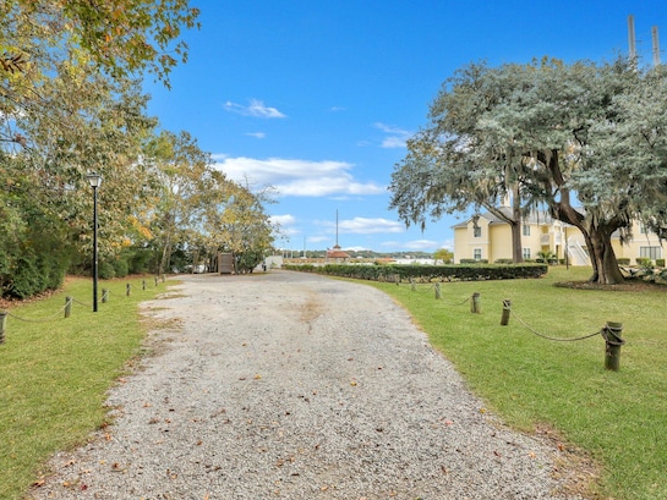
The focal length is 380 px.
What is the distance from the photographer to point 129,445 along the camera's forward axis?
3170 mm

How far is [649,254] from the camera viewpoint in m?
33.1

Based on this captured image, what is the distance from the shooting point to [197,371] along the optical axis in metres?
5.12

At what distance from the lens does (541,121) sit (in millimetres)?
14135

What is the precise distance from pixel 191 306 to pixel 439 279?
13481 mm

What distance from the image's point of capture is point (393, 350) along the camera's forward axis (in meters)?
6.27

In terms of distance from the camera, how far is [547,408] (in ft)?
13.3

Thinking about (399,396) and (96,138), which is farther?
(96,138)

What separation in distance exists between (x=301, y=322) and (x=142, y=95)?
42.1 feet

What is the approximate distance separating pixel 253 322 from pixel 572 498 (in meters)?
6.74

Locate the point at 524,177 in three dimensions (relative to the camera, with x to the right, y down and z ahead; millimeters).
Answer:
(7905, -2991, 16253)

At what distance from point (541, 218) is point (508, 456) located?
4199cm

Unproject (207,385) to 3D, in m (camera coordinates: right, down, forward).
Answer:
(-1.53, 1.65, 4.59)

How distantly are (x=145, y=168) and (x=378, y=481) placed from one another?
18.2 m

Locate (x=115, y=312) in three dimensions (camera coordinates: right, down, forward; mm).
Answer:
(-5545, 1592, 9536)

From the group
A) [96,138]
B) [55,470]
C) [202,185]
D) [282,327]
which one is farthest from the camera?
[202,185]

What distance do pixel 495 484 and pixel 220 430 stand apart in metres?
2.27

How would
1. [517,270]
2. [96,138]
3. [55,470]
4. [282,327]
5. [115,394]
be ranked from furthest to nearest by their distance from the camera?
1. [517,270]
2. [96,138]
3. [282,327]
4. [115,394]
5. [55,470]

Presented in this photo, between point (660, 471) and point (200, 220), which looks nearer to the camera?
point (660, 471)

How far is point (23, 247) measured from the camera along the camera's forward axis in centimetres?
1178

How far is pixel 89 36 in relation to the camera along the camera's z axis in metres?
3.78

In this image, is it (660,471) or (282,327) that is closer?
(660,471)

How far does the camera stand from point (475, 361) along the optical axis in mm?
5664
